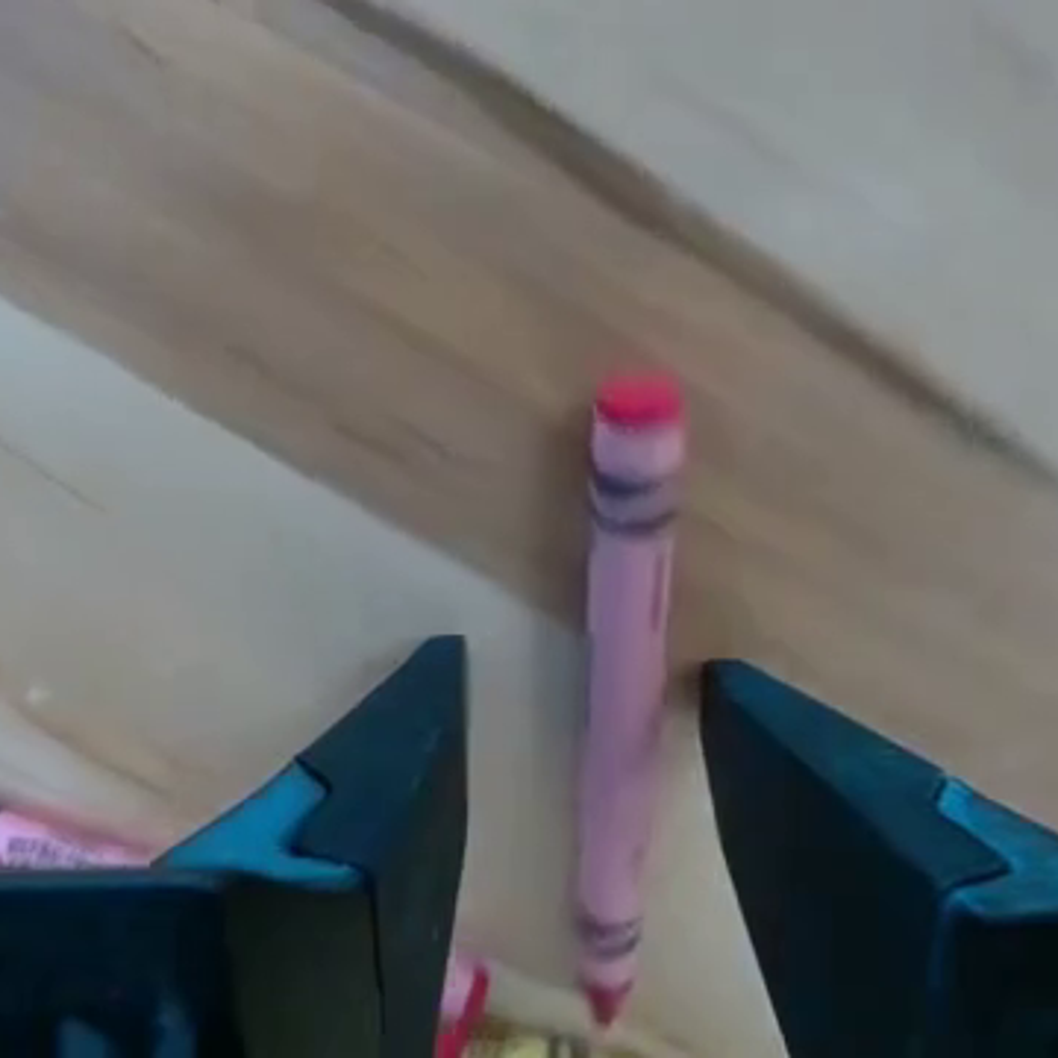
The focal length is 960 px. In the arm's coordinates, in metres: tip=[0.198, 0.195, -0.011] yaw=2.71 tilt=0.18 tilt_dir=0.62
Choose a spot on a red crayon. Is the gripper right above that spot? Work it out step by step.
Red crayon: pixel (618, 692)
Where the gripper would land: (610, 691)
Gap right in the picture ≈ 0.001 m
Gap up in the picture ≈ 0.004 m
Picture right, in the arm's axes = (cos(yaw), sin(yaw)) = (cos(2.71), sin(2.71)) = (-0.908, 0.418)
Picture up, in the arm's axes = (-sin(yaw), cos(yaw)) = (-0.418, -0.908)
Move = gap right * picture right + gap up * picture up = 0.001 * (-0.908, 0.418) + 0.004 * (-0.418, -0.908) = (-0.003, -0.003) m
Goal = tip + move = (0.198, 0.195) + (-0.003, -0.003) = (0.195, 0.192) m
Distance to move = sqrt((-0.003)^2 + (-0.003)^2) = 0.004 m
Lined up (within 0.02 m)? 0.004 < 0.02, so yes
